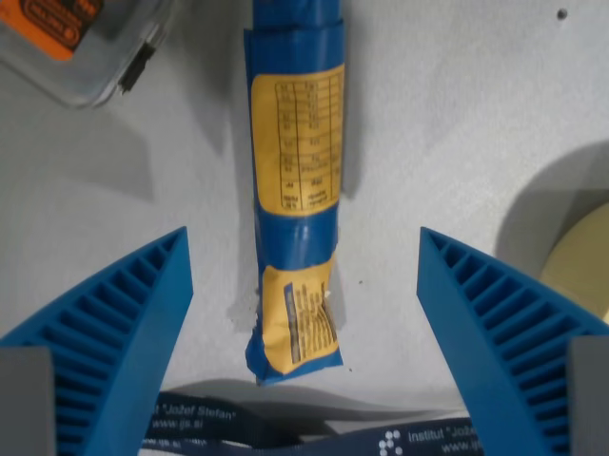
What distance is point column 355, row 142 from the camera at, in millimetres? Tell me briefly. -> 227 mm or so.
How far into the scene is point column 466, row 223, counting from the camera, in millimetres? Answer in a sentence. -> The camera is 242 mm from point column 466, row 223.
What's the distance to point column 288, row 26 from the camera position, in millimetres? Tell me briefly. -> Depth: 177 mm.
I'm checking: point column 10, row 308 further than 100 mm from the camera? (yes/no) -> yes
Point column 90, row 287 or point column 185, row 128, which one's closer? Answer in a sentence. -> Point column 90, row 287 is nearer.
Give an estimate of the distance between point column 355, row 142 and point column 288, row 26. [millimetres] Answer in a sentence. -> It's about 62 mm.
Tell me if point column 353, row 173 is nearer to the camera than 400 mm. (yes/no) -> yes
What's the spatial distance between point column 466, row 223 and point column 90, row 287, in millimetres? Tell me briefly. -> Approximately 170 mm.
